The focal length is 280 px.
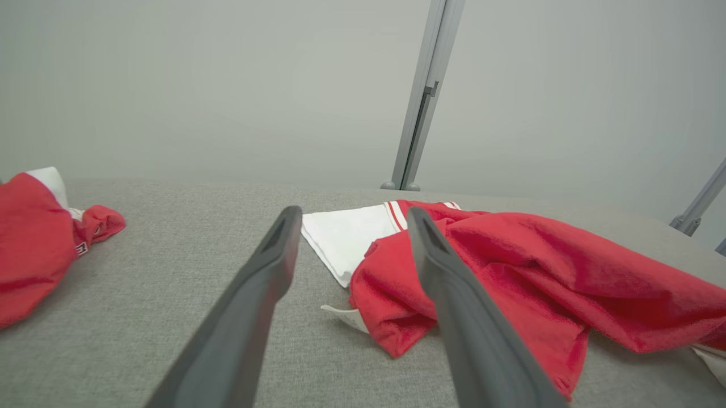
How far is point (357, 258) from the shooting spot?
263 mm

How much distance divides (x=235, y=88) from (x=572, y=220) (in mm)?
659

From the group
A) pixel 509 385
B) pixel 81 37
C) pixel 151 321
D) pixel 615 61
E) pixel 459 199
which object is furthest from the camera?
pixel 615 61

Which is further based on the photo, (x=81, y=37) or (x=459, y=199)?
(x=81, y=37)

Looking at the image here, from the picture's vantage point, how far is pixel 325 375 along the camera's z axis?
17.0cm

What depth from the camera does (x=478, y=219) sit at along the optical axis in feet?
0.749

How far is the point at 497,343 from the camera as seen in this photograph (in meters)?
0.058

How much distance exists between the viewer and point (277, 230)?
8.6 cm

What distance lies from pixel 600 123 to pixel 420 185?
50.3cm

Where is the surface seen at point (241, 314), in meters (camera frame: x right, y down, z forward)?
(-0.028, 0.027, 0.063)

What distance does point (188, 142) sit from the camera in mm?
624

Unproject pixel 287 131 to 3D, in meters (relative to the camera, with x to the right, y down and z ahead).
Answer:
(-0.171, -0.149, 0.638)

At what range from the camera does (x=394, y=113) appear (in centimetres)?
64.7

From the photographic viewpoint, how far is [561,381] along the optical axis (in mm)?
173

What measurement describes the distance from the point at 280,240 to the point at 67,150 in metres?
0.835

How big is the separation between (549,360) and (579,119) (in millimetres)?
749

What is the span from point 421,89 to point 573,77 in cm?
37.5

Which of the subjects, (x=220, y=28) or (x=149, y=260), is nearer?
(x=149, y=260)

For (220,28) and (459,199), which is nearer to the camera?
(459,199)

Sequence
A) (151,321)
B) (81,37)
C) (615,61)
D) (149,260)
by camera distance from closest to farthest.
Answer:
(151,321) → (149,260) → (81,37) → (615,61)

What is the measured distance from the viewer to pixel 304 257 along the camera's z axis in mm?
257

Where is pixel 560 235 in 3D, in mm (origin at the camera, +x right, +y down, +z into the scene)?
(151, 30, 210)

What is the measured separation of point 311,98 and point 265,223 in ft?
1.293
